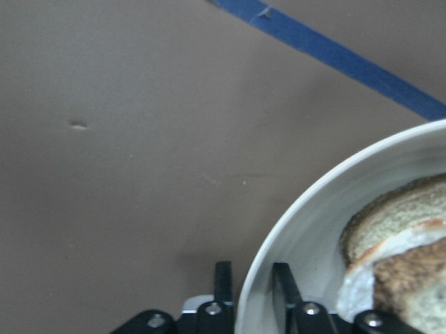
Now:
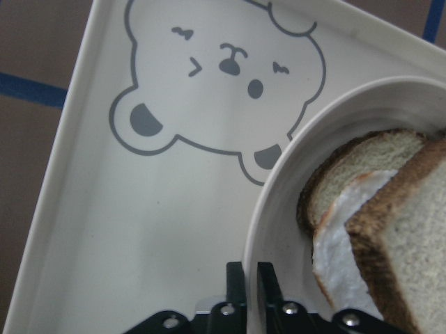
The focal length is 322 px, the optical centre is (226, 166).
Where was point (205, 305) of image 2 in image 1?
moved
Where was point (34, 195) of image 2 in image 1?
out of view
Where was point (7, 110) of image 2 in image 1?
out of view
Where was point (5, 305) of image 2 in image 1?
out of view
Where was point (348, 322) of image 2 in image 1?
on the gripper
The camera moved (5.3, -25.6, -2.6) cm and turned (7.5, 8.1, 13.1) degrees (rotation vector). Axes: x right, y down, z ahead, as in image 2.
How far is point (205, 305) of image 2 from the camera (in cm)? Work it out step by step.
Match in image 1: it moved, so can't triangulate
Depth ≈ 12.5 cm
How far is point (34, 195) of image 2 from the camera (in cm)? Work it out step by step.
Match in image 1: out of view, so can't triangulate
Depth ≈ 15.3 cm
